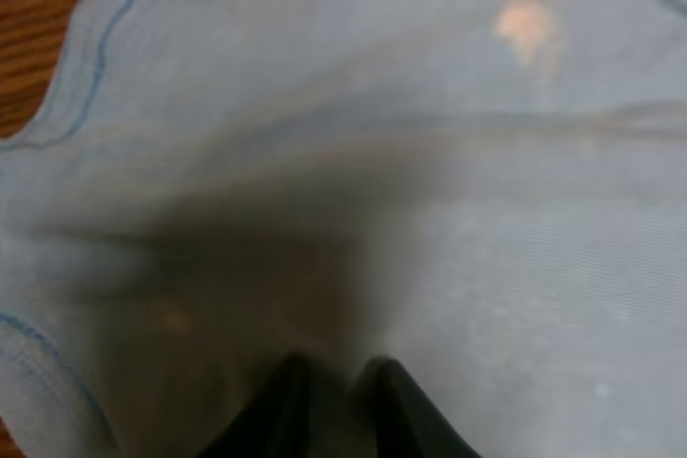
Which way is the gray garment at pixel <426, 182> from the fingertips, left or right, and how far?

right 2 cm

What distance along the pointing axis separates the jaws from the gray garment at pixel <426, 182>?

2 cm

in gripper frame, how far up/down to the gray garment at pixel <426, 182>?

up 4 cm

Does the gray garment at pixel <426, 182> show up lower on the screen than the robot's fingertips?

no

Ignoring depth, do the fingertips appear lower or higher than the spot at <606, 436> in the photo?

higher

